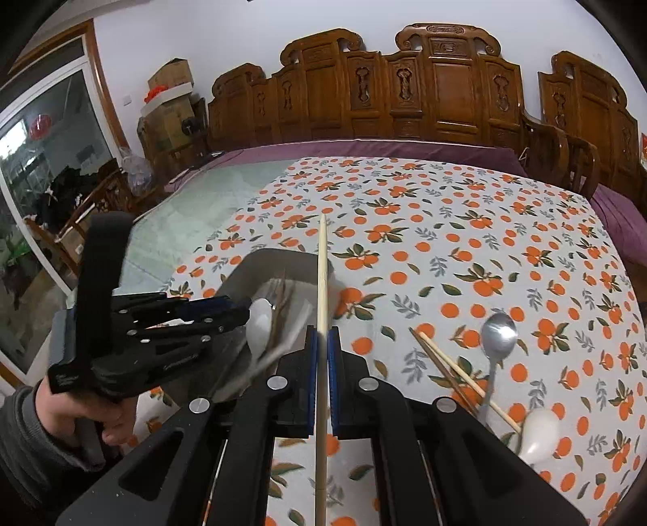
Give a pixel on the tablecloth, and its distance along the optical axis in inches.

445,227, 13.8 inches

How far away does the tray at pixel 259,263 sit from the point where this was shot? I need it in inches.

12.4

For my depth test, please say which of the spot at pixel 130,187 and the spot at pixel 161,410 is the farther object.

spot at pixel 130,187

Who's farther from the camera here, the spot at pixel 198,218 or the pale chopstick at pixel 322,283?

spot at pixel 198,218

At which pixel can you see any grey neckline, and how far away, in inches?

No grey neckline visible.

Where in the image do you see a steel spoon, and how far from the camera (in inches)?

500,336, 7.6 inches

